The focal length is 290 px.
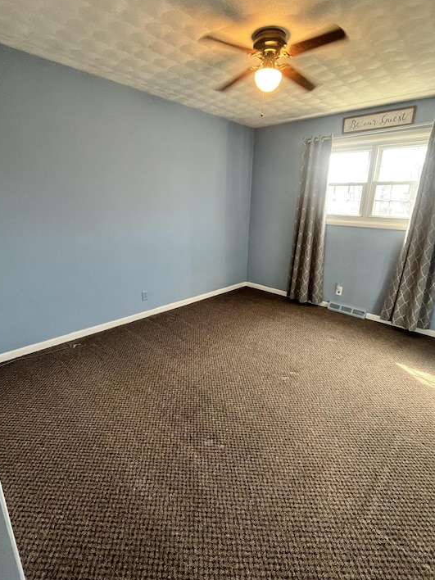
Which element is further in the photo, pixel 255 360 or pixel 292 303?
pixel 292 303

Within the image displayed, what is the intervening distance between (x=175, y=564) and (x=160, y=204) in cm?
306

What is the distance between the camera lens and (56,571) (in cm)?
117

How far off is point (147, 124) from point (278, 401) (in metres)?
2.99

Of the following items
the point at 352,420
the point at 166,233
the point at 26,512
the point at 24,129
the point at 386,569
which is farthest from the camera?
the point at 166,233

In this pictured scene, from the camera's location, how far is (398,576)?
115cm

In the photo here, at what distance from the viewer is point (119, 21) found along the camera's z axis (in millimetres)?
1780

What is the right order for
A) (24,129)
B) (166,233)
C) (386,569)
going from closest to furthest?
(386,569) < (24,129) < (166,233)

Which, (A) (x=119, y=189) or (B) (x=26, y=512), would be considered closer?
(B) (x=26, y=512)

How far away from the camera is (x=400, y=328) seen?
130 inches

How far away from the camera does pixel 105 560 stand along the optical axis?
120cm

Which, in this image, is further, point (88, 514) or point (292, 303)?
point (292, 303)

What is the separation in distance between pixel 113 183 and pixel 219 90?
4.43ft

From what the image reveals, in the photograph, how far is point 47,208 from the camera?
2562 millimetres

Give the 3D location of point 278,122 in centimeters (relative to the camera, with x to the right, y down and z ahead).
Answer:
(84, -231, 388)

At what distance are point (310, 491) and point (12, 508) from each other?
4.71 feet

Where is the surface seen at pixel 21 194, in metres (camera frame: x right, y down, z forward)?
(-1.61, -0.79, 2.41)

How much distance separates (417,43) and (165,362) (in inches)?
119

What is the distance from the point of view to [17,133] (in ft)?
7.56

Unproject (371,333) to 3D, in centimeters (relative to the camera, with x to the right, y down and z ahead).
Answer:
(176, 49, 323)

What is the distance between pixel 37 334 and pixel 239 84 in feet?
9.78

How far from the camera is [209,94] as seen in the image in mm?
2940

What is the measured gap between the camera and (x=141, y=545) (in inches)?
49.2
